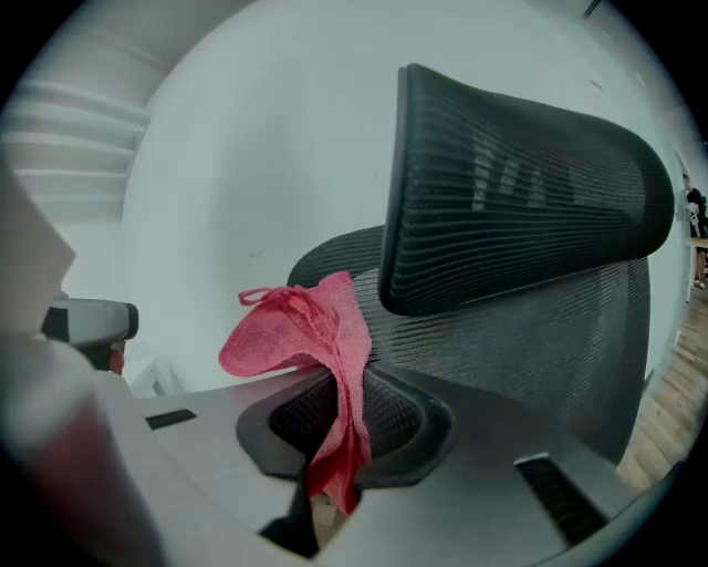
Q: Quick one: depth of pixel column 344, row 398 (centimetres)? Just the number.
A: 9.0
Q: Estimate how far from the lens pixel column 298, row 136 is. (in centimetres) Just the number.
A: 21.4
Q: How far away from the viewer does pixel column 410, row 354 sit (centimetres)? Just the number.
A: 13.0
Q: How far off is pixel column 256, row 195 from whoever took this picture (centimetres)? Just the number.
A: 24.5
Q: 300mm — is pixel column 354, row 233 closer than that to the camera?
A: Yep
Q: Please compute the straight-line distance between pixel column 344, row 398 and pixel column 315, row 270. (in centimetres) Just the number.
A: 10.1
